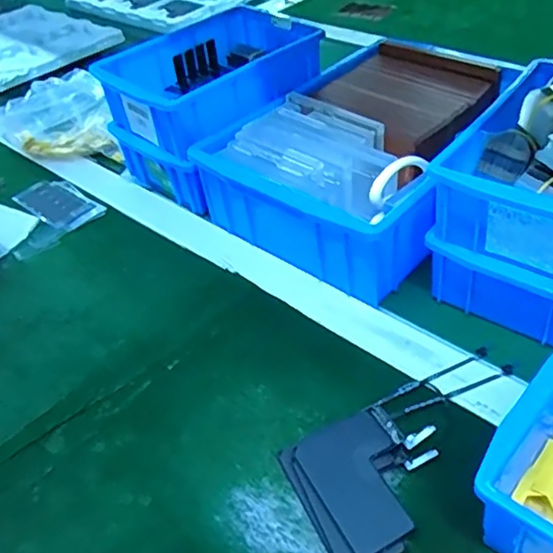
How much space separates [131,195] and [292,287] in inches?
9.06

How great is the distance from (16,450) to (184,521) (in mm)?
130

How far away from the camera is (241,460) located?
380mm

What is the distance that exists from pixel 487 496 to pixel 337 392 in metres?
0.141

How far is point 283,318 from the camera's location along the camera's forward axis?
46.3 cm

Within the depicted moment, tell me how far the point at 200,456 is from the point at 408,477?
12.9 centimetres

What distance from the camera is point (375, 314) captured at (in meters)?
0.484

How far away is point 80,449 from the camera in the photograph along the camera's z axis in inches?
15.73

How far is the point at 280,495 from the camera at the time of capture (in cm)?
36.0

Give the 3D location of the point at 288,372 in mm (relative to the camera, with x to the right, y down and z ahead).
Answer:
(8, 68, 427)

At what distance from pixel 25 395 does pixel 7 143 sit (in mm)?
395

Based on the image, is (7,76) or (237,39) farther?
(7,76)

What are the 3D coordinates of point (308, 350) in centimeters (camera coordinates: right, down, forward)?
(2.3, 5.4, 43.9)

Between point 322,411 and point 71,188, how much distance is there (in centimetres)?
39.8

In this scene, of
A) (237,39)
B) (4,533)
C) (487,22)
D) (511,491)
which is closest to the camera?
(511,491)

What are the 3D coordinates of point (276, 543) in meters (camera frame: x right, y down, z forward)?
(0.000, 0.149, 0.340)

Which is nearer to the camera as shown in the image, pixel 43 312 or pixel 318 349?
pixel 318 349

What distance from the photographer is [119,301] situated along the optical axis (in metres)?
0.508

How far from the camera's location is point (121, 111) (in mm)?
587

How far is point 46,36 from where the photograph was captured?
1.015 metres

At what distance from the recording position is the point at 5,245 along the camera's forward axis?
57.6 cm

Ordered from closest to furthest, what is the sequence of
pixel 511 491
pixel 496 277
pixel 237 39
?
pixel 511 491
pixel 496 277
pixel 237 39

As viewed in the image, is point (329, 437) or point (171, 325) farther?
point (171, 325)
